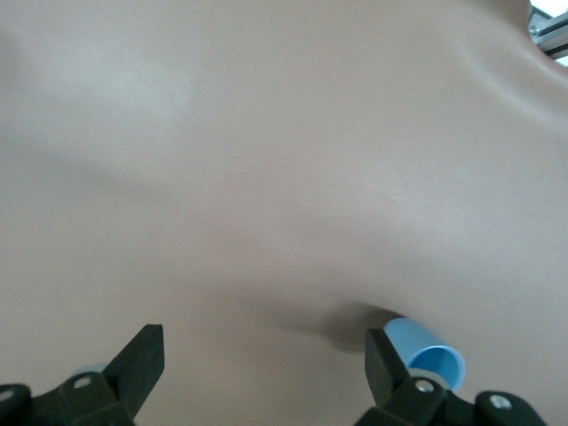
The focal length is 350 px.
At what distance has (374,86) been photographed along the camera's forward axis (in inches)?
17.96

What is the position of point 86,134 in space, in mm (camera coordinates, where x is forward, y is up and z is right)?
(439, 106, -258)

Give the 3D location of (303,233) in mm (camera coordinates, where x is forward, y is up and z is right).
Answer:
(483, -24, 24)

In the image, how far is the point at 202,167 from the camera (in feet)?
1.50

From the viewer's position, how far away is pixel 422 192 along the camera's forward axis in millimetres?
485

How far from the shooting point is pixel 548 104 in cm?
46.8

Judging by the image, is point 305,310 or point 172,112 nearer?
point 172,112

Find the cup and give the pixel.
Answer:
(426, 351)

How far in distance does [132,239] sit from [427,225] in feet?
1.35

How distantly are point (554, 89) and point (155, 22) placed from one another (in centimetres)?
53.2

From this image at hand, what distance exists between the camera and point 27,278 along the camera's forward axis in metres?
0.46

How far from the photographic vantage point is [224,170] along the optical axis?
460 mm

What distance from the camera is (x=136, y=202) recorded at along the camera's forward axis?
458 mm

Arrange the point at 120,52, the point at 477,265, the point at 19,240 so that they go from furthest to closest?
1. the point at 477,265
2. the point at 19,240
3. the point at 120,52

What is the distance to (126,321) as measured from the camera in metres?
0.48

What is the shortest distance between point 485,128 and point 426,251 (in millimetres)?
190

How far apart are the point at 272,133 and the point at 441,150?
0.773ft

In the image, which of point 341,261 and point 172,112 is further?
point 341,261
